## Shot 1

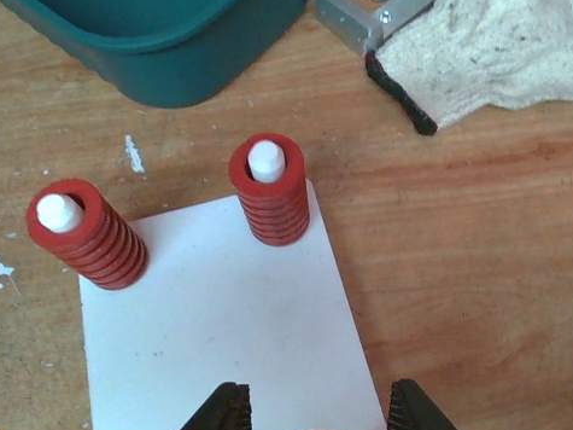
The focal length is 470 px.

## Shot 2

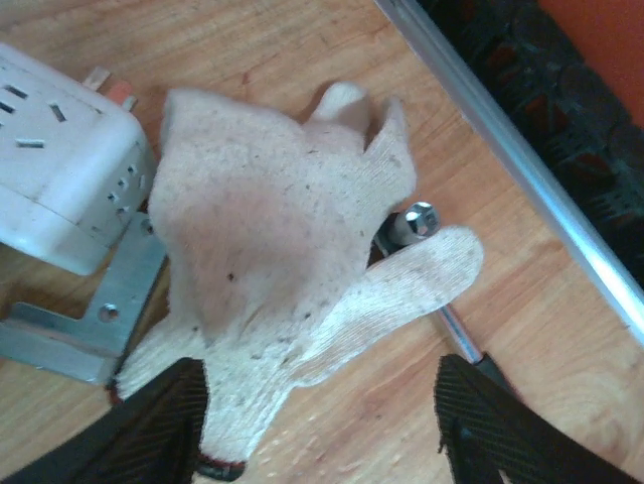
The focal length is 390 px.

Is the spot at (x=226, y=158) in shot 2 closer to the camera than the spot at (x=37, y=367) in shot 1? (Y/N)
Y

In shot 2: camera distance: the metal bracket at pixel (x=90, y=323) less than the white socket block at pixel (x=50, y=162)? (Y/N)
N

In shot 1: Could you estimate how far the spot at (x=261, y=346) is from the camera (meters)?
0.205 m

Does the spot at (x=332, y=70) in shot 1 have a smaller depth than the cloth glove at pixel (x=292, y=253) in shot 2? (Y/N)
N

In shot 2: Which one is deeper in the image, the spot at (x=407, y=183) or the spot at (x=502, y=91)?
the spot at (x=502, y=91)

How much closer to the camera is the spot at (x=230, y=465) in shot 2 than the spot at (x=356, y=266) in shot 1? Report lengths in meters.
0.078 m

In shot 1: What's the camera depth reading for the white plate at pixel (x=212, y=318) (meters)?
0.212 m

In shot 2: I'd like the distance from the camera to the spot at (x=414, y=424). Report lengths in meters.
0.185 m

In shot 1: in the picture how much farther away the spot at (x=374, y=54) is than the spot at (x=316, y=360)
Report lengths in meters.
0.078 m

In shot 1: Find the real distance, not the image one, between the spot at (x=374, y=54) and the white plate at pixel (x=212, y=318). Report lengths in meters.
0.176 m

